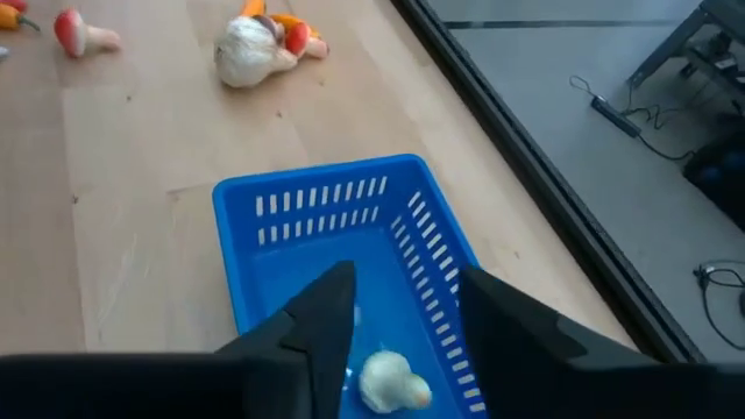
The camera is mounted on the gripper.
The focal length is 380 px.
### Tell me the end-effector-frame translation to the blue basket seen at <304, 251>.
left 5.3 centimeters, down 4.7 centimeters and forward 10.7 centimeters

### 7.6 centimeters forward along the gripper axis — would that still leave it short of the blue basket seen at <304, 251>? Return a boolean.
true

